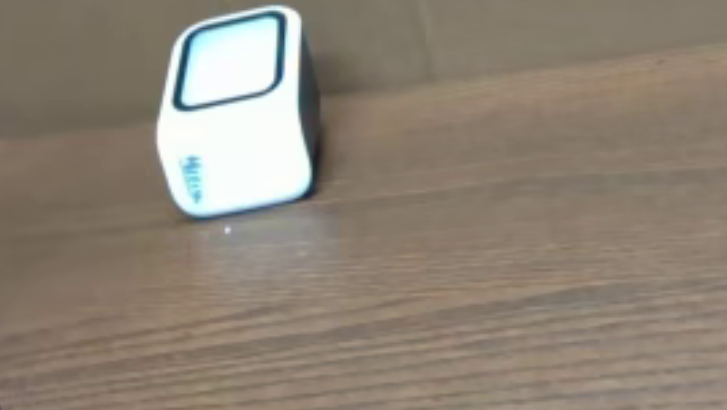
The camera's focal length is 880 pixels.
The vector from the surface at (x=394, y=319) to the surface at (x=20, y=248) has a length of 28.8 cm.
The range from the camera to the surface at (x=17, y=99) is 77.0 cm.
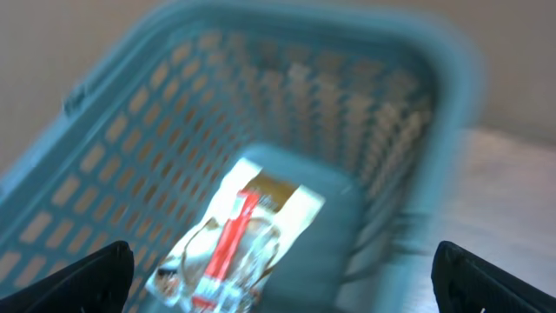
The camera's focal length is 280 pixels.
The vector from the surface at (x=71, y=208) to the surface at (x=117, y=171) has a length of 5.1 cm.
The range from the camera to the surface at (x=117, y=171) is 28.9 cm.
